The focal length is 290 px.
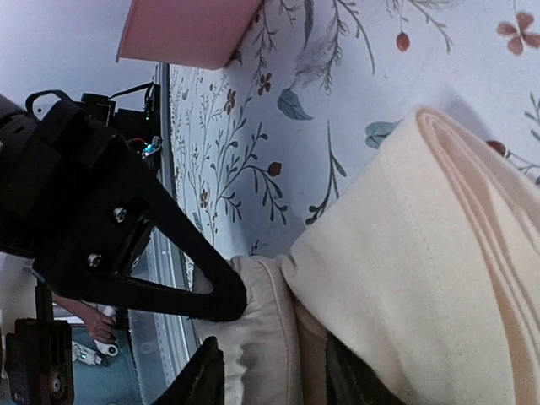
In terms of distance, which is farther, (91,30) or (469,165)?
(91,30)

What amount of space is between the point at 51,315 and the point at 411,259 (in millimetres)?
154

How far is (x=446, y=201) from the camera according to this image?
6.2 cm

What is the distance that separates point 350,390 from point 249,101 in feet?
0.524

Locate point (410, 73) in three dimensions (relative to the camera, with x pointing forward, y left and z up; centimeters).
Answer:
(8.2, -4.6, 4.2)

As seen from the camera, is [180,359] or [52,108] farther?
[180,359]

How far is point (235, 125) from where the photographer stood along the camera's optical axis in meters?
0.184

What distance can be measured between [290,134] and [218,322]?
92 mm

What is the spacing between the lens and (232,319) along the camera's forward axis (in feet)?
0.372

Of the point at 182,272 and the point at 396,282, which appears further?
the point at 182,272

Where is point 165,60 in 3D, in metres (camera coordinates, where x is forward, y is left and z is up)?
(0.181, 0.076, 0.101)

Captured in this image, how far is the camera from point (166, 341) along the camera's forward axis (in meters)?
0.296

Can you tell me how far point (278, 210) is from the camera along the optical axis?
0.138 meters

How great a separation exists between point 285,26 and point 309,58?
0.038m

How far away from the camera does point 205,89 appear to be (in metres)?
0.244

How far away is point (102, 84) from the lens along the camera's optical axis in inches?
21.78

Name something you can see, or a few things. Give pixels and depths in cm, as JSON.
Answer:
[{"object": "underwear", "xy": [405, 254], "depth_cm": 7.1}]

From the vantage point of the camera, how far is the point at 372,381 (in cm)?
6.2
